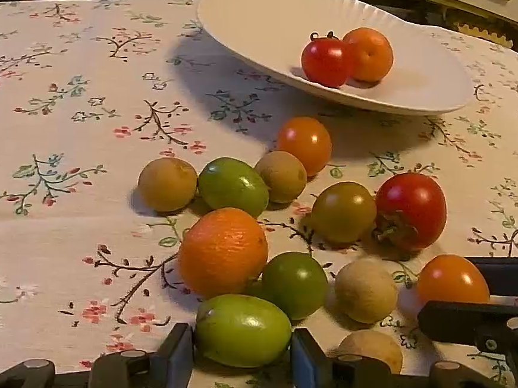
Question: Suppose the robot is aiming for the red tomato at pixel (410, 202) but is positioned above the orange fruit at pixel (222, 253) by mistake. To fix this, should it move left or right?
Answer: right

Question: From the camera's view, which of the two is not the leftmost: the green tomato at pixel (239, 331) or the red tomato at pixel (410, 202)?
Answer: the red tomato

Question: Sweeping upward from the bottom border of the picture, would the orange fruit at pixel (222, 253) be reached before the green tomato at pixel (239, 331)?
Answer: no

